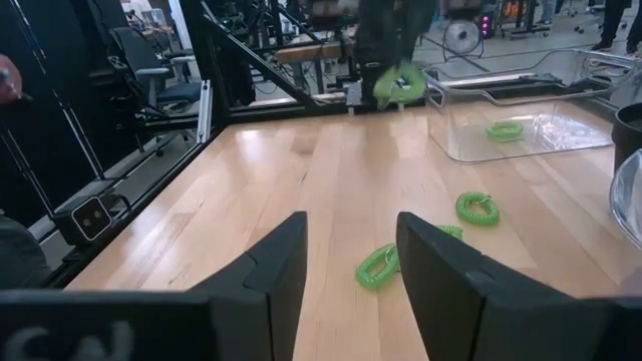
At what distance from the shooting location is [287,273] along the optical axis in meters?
0.07

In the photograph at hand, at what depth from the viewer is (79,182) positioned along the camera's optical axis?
2812 millimetres

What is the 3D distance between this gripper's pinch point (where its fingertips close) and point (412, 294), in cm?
2.7

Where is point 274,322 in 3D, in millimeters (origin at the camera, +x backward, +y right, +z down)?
(-66, -10, 29)

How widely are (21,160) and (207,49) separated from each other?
250.9 centimetres

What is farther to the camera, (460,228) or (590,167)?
(590,167)

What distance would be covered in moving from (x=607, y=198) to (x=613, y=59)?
0.976ft

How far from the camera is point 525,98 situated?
26.65 inches

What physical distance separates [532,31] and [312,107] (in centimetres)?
561.8

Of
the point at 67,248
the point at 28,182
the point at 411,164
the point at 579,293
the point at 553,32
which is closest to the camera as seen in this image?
the point at 579,293

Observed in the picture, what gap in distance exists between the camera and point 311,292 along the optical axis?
295mm

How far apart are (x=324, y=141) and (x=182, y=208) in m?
0.28

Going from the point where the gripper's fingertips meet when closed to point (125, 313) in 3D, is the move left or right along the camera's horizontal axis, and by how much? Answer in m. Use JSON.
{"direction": "left", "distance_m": 0.032}

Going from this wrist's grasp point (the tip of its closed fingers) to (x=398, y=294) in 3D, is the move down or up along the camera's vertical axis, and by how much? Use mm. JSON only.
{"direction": "down", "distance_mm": 79}

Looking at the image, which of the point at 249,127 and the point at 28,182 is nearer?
the point at 249,127

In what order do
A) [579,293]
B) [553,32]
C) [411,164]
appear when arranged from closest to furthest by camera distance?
[579,293], [411,164], [553,32]

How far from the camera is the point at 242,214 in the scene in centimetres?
42.7

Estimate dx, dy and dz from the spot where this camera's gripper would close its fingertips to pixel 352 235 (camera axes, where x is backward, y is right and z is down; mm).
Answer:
(-251, 24, 41)

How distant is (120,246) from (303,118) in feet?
1.54

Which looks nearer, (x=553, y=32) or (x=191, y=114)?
(x=191, y=114)

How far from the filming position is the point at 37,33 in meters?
2.56

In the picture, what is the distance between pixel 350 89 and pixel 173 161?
1.355ft

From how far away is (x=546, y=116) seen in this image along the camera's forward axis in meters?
0.58

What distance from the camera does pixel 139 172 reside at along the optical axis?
0.59 m

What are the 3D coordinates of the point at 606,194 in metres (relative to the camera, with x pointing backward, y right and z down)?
(-0.365, 0.323, 0.014)

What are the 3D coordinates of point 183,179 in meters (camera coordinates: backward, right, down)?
(-0.552, -0.235, -0.003)

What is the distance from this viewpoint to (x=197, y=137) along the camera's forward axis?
708 mm
